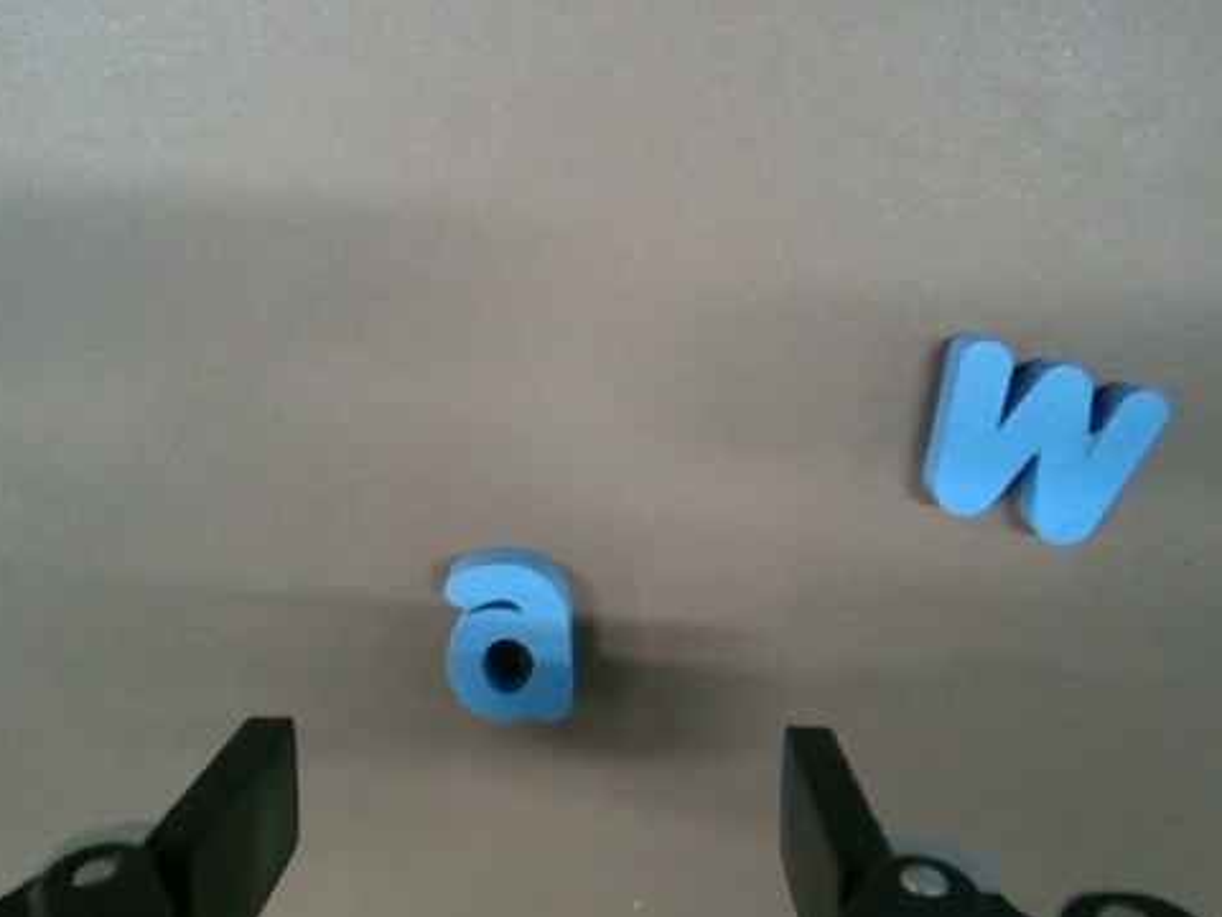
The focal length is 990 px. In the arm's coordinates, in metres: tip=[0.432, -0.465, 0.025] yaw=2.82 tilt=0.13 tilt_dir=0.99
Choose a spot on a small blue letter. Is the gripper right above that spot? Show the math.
Small blue letter: at (1032, 426)
Going straight down, the gripper lands at: (552, 706)
Error right in the picture ~ 0.087 m
Error up in the picture ~ 0.055 m
Picture right, in the arm's axes = (cos(yaw), sin(yaw)) = (cos(2.82), sin(2.82)) = (-0.949, 0.316)
Picture up, in the arm's axes = (-sin(yaw), cos(yaw)) = (-0.316, -0.949)
Move = error right * picture right + error up * picture up = 0.087 * (-0.949, 0.316) + 0.055 * (-0.316, -0.949) = (-0.100, -0.025) m
New position = tip + move = (0.432, -0.465) + (-0.100, -0.025) = (0.332, -0.490) m
Length of the move = sqrt((-0.100)**2 + (-0.025)**2) = 0.103 m
Lined up (within 0.02 m)? 0.103 >= 0.02, so no
